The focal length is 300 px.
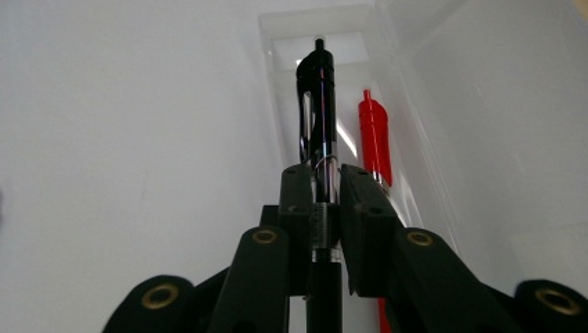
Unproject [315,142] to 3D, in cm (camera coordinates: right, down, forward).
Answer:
(0.7, -0.8, 10.0)

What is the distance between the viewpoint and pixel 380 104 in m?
0.184

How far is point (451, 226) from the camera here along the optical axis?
160 mm

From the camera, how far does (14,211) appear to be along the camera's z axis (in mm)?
153

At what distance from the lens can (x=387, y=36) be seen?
20.2 centimetres

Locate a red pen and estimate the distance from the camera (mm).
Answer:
[375,135], 166 mm

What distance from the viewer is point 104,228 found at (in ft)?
0.500

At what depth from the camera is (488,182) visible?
17.0 cm

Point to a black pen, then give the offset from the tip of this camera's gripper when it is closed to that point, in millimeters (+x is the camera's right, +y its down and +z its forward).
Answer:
[316, 104], offset (-1, -28, -8)

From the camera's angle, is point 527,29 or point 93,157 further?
point 527,29

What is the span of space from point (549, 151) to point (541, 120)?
0.022 m

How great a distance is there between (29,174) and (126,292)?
8.5 centimetres

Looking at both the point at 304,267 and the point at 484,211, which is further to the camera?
the point at 484,211

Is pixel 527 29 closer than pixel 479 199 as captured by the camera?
No

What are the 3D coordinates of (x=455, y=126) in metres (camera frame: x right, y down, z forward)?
(0.098, -0.024, 0.181)

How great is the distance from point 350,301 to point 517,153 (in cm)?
13.3

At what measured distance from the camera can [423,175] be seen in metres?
0.169

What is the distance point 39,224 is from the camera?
0.152 meters

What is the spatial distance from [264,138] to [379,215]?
0.378 ft
